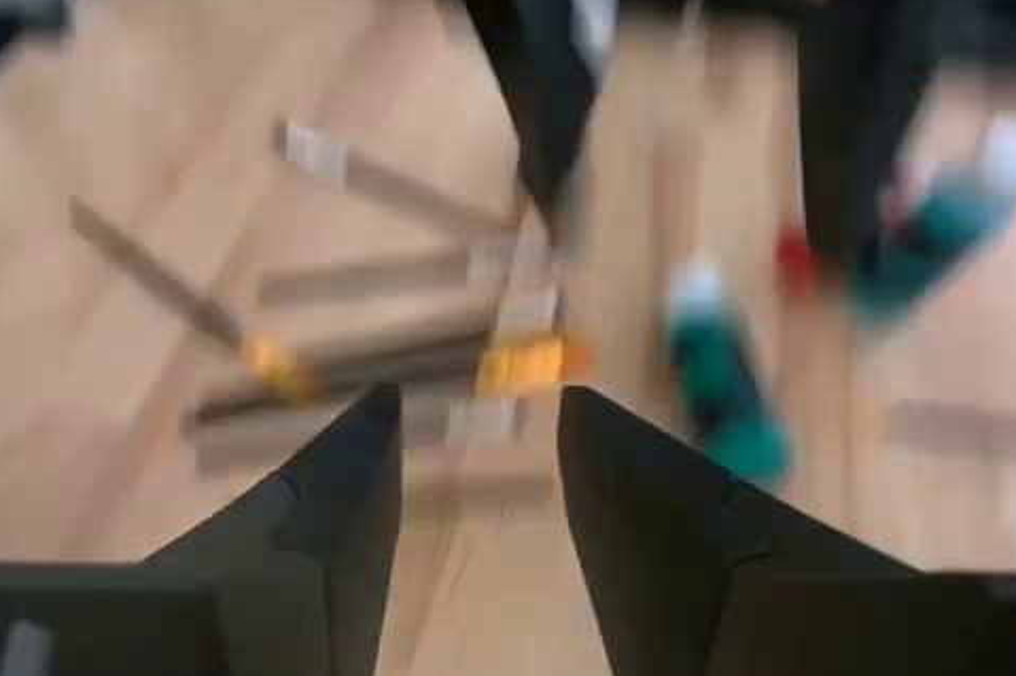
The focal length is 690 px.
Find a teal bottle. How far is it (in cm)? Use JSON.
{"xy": [737, 424], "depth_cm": 27.0}
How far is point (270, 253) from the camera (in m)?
0.344
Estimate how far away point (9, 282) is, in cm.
32.5
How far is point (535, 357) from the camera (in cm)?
31.6
